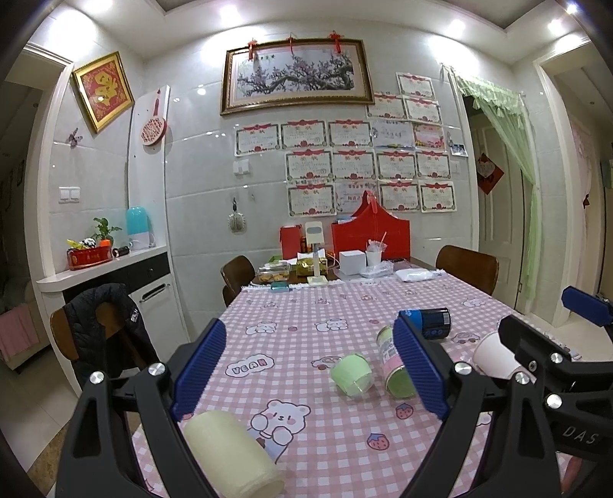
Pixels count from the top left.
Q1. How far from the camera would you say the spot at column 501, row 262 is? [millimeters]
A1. 1769

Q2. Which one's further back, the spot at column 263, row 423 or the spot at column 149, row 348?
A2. spot at column 149, row 348

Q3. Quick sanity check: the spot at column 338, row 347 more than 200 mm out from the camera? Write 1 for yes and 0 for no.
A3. 1

